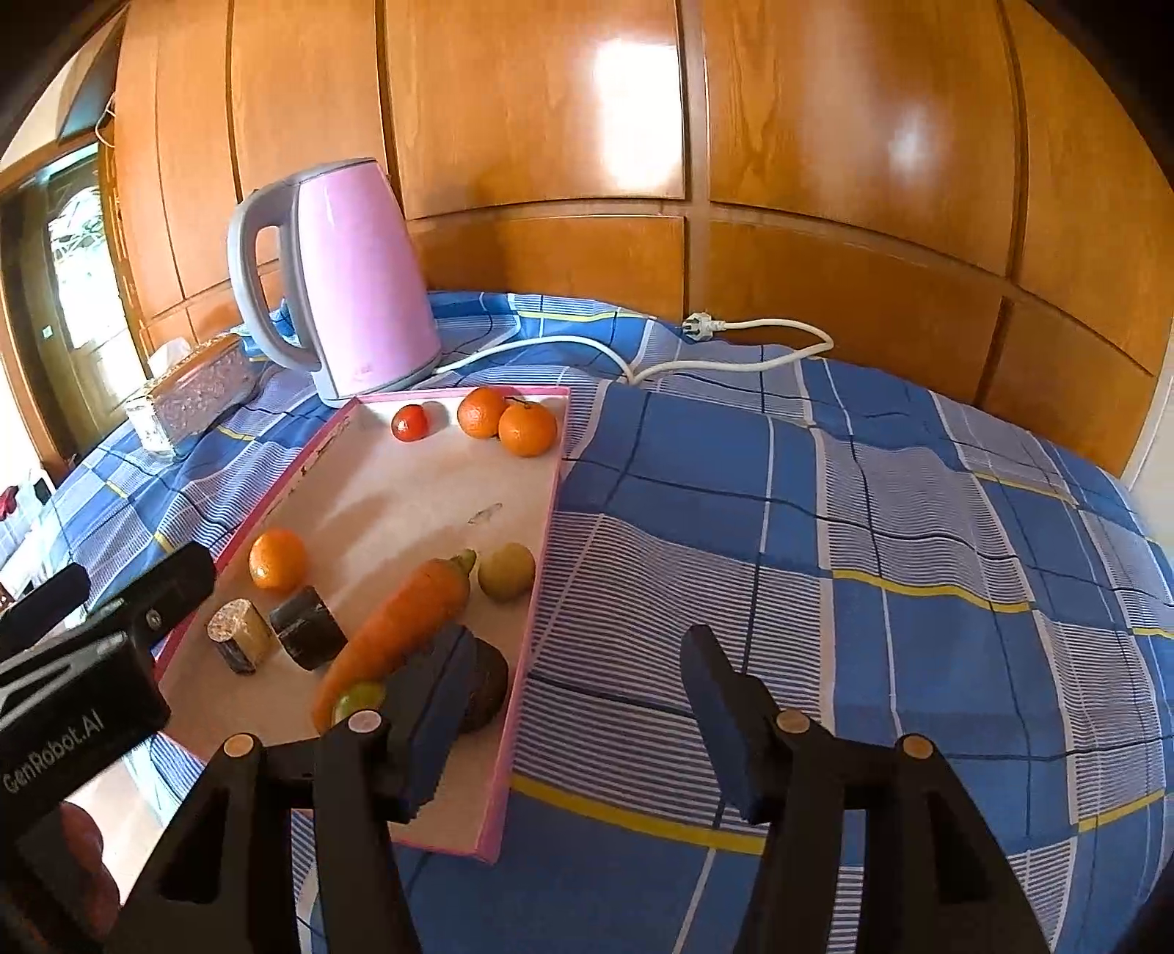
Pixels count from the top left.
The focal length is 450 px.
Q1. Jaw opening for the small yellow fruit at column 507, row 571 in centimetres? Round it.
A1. 3 cm

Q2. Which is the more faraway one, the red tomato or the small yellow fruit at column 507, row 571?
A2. the red tomato

